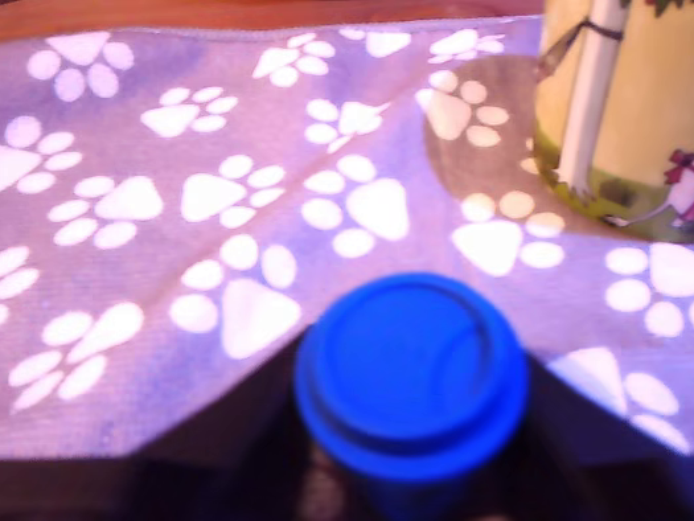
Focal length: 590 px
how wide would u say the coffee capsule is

It measures about 34 millimeters.

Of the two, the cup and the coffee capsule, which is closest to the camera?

The coffee capsule, it seems.

